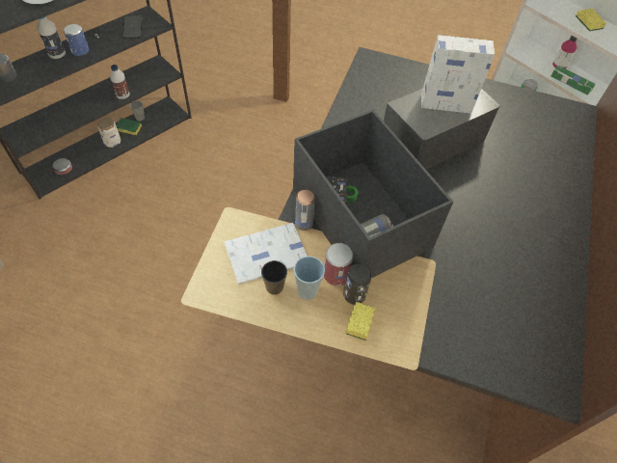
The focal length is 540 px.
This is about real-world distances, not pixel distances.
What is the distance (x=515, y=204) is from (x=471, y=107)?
1.073 ft

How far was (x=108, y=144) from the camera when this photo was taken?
8.992ft

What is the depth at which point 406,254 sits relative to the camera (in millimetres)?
1491

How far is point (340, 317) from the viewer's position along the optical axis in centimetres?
142.4

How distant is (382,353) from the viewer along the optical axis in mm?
1372

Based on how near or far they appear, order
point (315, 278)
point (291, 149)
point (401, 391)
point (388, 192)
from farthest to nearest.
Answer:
1. point (291, 149)
2. point (401, 391)
3. point (388, 192)
4. point (315, 278)

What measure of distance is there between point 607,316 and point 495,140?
726 mm

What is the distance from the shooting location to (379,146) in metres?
1.599

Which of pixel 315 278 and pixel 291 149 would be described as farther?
pixel 291 149

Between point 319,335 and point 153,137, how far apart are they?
72.37 inches

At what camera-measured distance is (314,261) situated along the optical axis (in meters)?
1.402

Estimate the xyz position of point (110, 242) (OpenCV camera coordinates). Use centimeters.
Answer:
(-90.6, 5.1, 245.6)

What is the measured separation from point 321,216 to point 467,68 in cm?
59.1

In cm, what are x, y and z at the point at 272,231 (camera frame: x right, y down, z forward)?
(-10.5, -0.1, 156.0)

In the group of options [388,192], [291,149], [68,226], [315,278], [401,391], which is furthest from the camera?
[291,149]

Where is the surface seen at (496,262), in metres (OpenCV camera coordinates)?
(0.538, 0.090, 1.543)

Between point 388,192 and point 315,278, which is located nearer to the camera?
point 315,278

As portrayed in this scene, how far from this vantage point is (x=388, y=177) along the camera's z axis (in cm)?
162.5

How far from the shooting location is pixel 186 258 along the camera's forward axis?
2427 mm

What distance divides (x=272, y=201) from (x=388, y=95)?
908 millimetres

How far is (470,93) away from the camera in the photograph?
159.7cm

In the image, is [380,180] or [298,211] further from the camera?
[380,180]

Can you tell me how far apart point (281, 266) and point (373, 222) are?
0.976ft
